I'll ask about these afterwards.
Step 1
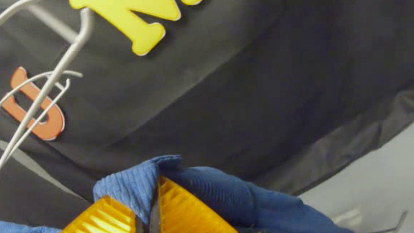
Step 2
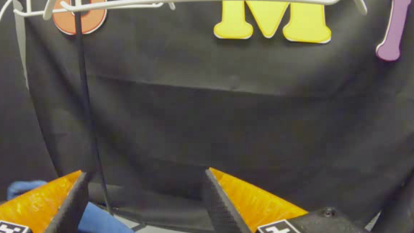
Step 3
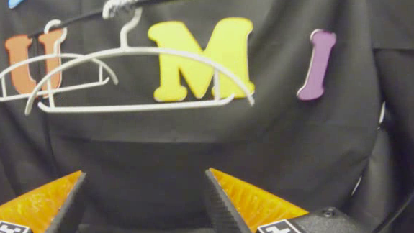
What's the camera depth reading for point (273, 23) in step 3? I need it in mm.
About 749 millimeters.
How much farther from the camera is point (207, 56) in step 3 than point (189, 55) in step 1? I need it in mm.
138 millimeters.
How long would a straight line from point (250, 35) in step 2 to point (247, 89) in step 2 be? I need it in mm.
About 183 millimeters.
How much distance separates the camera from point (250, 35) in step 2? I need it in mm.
About 622 millimeters.
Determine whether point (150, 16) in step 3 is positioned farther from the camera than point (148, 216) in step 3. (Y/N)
N.
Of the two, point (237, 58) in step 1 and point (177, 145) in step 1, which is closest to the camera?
Point (237, 58) in step 1.
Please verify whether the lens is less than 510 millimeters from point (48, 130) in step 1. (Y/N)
N.
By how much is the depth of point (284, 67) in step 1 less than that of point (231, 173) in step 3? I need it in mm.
265 millimeters.
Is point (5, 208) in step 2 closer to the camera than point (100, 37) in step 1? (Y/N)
Y.
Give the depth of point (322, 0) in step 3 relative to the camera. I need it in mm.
About 739 millimeters.
